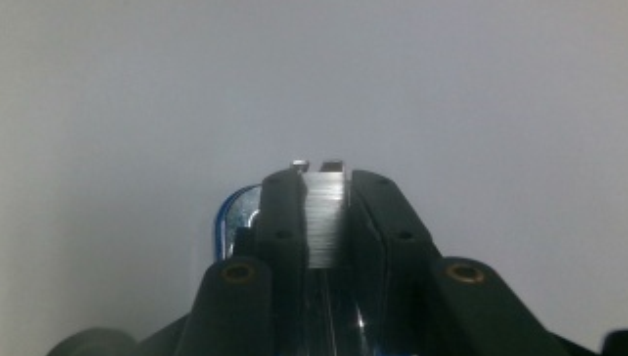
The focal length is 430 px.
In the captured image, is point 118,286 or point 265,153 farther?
point 265,153

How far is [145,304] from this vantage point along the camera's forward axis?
0.13m

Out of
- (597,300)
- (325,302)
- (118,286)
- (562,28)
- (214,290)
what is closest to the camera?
(214,290)

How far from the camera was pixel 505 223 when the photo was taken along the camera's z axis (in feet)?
0.53

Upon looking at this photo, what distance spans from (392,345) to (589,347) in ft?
0.36

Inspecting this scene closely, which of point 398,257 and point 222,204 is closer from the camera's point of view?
point 398,257

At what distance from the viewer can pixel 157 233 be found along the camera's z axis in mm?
140

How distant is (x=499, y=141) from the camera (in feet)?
0.57

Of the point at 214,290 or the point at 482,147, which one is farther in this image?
the point at 482,147

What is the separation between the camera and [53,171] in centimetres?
14.3

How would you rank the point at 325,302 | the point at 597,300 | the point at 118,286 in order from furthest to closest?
the point at 597,300, the point at 118,286, the point at 325,302

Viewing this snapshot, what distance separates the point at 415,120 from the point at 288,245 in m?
0.11

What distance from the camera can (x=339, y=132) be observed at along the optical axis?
166mm

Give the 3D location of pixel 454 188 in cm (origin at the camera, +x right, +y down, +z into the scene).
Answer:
(5.3, 0.4, 16.3)

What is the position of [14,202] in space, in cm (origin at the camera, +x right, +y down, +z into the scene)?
(-10.1, 0.8, 13.7)

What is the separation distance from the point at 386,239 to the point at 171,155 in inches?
4.03

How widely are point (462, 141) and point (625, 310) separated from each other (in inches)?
3.16

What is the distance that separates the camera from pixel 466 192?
6.44 inches

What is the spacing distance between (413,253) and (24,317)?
0.397 feet

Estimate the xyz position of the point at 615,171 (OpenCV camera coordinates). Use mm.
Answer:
(121, -3, 177)

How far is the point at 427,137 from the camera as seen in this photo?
0.17 meters

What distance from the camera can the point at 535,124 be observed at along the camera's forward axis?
181mm

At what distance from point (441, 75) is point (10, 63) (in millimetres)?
173
